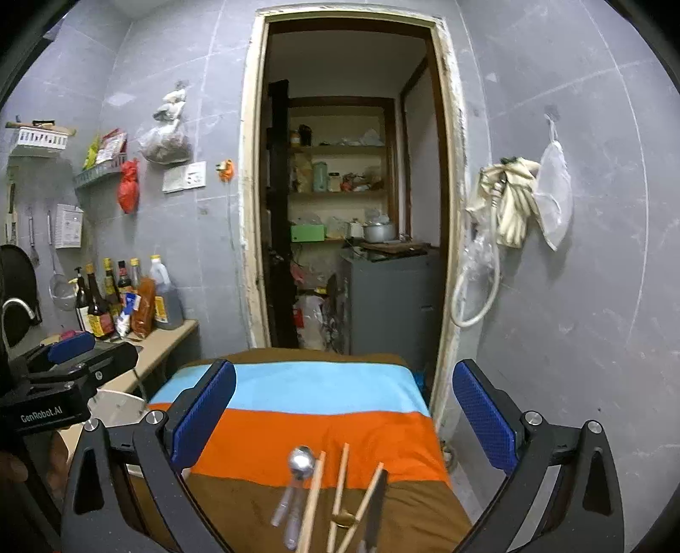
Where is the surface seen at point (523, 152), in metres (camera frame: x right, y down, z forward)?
(0.541, -0.400, 0.563)

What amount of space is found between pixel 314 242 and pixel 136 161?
4.807ft

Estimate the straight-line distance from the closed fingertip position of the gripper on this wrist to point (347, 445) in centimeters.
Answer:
30.3

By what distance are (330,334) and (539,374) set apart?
4.917 feet

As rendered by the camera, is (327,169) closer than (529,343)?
No

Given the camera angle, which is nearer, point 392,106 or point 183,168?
point 183,168

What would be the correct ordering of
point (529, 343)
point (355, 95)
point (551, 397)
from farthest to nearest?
point (355, 95), point (529, 343), point (551, 397)

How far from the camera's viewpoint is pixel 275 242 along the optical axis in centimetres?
165.0

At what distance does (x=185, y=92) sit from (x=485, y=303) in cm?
134.7

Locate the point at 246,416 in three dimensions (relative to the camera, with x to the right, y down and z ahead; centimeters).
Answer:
(-16.8, 22.9, 39.7)

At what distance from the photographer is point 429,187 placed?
144.7cm

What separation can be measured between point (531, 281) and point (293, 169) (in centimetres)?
184.0

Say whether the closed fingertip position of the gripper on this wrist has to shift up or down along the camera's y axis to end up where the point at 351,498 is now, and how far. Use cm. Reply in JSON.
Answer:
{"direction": "down", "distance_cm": 23.5}

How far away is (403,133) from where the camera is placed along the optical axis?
1.753 meters

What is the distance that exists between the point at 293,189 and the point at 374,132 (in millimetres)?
821

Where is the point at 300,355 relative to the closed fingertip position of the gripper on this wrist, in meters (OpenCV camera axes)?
(-0.099, 0.125, 0.462)

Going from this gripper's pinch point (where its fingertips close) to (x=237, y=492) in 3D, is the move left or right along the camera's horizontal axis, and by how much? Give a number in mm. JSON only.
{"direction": "left", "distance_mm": 142}

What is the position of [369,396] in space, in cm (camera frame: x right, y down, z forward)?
(5.3, 20.9, 46.7)

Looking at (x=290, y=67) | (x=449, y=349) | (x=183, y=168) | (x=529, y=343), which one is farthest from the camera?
(x=290, y=67)

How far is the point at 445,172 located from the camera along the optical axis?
854mm

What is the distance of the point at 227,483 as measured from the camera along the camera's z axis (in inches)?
10.22

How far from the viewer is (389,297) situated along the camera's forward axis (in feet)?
4.129

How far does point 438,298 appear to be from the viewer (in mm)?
1020

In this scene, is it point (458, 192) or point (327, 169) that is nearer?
point (458, 192)

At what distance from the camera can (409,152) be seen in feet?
5.607

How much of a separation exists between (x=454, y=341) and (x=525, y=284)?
0.379 meters

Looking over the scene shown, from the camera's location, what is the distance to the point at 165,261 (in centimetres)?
77.7
